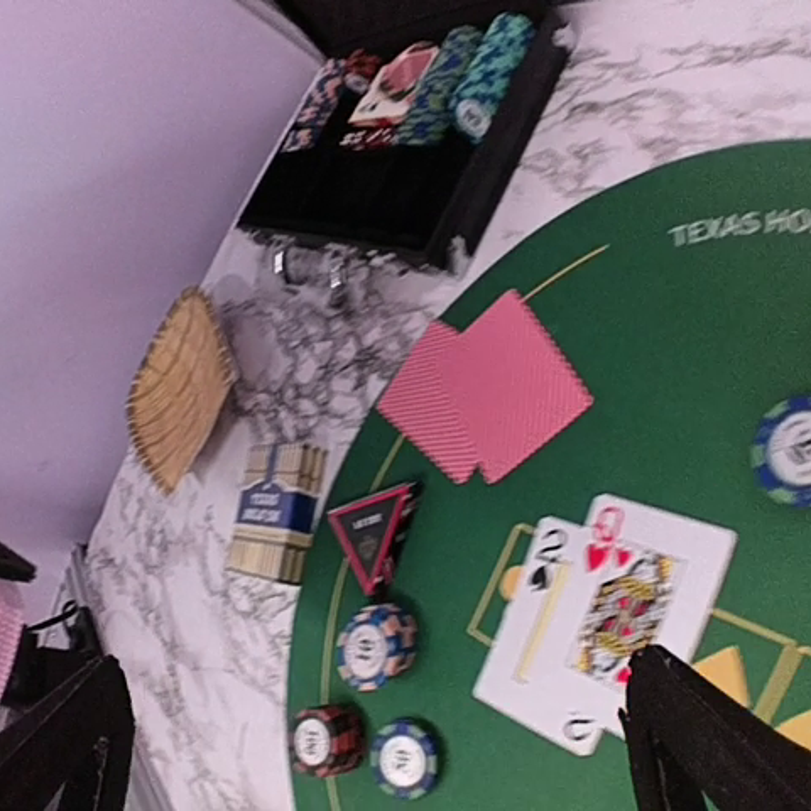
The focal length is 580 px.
To shrink the gap between the red-edged triangle and the red-backed card at pixel (514, 387), which way in the picture should the red-edged triangle be slid, right or left? -> Right.
Ranked by vertical place in the image, with rank 1 nearest the top edge, which of the red-backed card at pixel (514, 387) or the red-edged triangle has the higher-numbered rank? -> The red-edged triangle.
Using top-left origin pixel coordinates, which of the red-backed card at pixel (514, 387) or the red-edged triangle has the maximum vertical coordinate? -> The red-edged triangle.
Once the picture is given a quarter turn to the right, is the red-backed card at pixel (514, 387) positioned higher or lower than the red-edged triangle? -> Lower.
